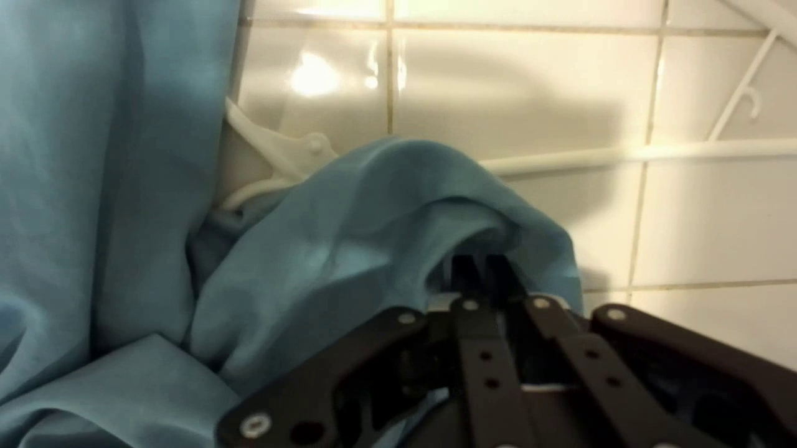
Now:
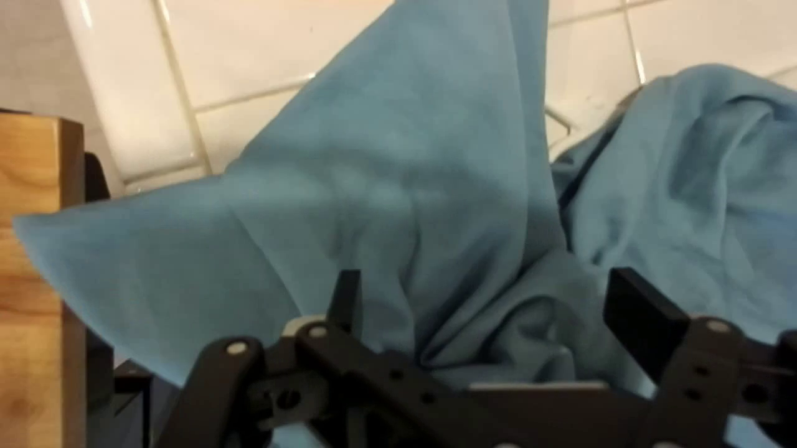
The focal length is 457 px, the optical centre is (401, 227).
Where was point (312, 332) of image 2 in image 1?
on the gripper
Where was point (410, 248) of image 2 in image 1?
out of view
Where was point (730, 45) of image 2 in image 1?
[525, 113]
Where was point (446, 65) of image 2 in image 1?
out of view
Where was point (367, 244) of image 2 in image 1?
out of view
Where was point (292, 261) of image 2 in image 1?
out of view
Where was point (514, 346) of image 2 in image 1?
out of view
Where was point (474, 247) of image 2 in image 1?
out of view
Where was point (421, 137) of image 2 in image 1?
out of view
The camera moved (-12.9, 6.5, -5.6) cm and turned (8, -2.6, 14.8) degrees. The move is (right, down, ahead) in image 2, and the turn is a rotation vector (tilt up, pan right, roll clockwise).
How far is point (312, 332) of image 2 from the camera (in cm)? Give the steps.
Same point in image 1: it moves with the camera, so can't triangulate
Depth ≈ 11.4 cm
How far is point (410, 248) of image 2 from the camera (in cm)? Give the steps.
Same point in image 1: out of view, so can't triangulate
Depth ≈ 19.0 cm
